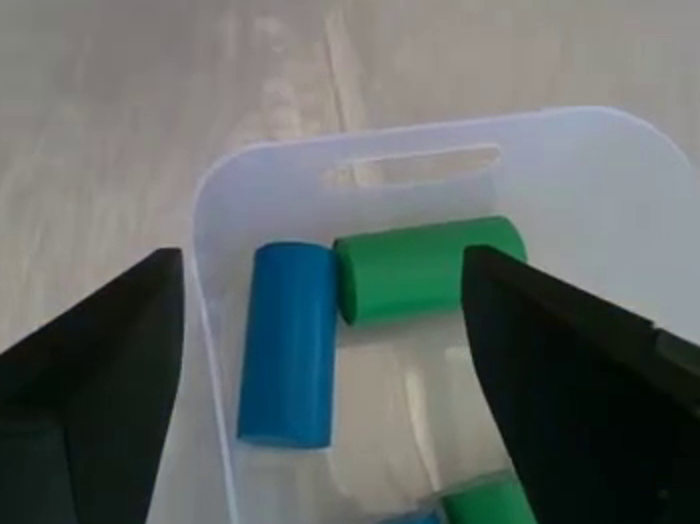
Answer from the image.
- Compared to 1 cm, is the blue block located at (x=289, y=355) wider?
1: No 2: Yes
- 2
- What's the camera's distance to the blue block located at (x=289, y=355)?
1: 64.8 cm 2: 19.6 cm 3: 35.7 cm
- 2
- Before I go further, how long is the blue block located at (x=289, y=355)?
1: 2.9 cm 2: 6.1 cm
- 2
